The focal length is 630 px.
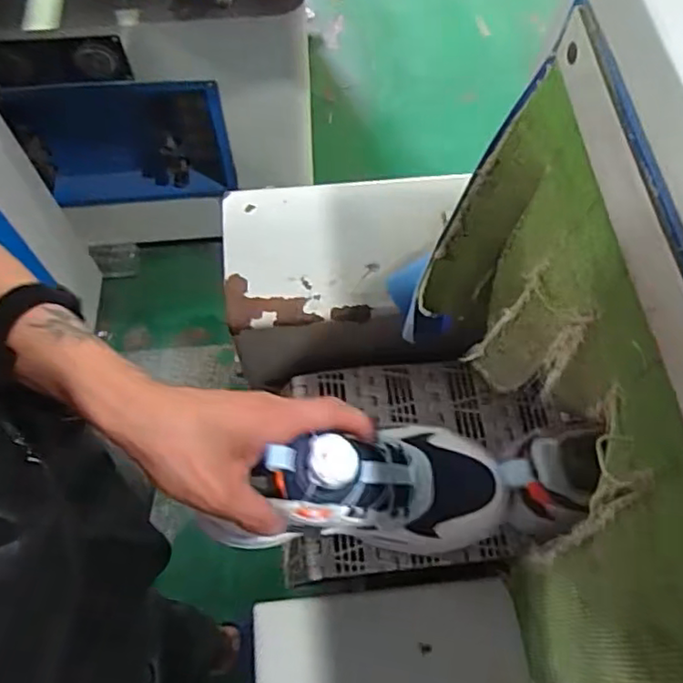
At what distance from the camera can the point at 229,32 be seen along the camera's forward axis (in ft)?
3.451

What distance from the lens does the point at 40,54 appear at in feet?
3.433

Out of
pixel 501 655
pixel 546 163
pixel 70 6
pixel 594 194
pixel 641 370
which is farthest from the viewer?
pixel 70 6

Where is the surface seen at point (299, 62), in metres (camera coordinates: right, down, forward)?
(-0.075, -0.498, 1.100)

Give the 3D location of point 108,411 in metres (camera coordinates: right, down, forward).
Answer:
(-0.128, 0.038, 0.346)

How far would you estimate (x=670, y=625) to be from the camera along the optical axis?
261mm

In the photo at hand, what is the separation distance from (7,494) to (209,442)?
0.176 metres

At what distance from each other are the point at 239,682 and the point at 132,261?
3.340ft

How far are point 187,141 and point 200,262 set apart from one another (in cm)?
40.5

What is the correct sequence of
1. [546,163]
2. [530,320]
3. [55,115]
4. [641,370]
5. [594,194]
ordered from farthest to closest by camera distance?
[55,115]
[530,320]
[546,163]
[594,194]
[641,370]

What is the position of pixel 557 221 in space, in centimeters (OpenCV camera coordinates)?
(11.3, -6.3, 32.6)

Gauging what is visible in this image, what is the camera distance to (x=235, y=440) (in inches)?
13.95

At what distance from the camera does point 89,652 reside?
1.578 ft

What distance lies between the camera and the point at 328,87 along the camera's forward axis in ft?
6.186

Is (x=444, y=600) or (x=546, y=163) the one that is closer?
(x=546, y=163)

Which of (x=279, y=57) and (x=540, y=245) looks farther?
(x=279, y=57)

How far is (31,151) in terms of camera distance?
1.272 meters

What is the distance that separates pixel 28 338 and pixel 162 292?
1356mm

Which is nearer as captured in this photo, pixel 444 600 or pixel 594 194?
pixel 594 194

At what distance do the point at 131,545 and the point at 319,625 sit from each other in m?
0.204

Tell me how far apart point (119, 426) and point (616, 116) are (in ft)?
0.952

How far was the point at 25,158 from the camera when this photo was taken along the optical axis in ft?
4.132

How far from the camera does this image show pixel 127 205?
142.4 cm
